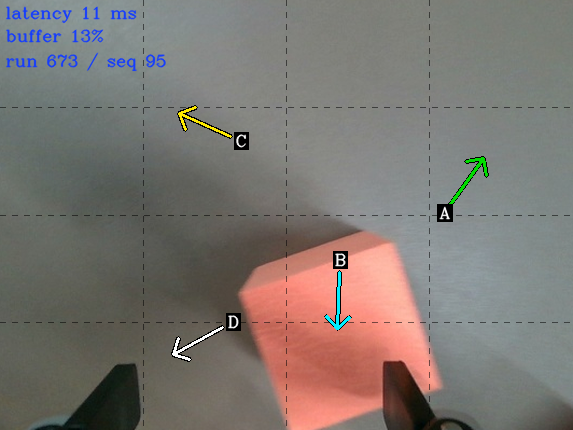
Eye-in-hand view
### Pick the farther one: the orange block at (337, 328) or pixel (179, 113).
pixel (179, 113)

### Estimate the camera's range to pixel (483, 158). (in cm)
approx. 21.1 centimetres

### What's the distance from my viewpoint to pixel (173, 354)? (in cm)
approx. 21.5 centimetres

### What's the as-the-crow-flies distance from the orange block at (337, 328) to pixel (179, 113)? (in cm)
approx. 13.3 centimetres

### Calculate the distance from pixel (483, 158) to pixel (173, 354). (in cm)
approx. 18.8 centimetres

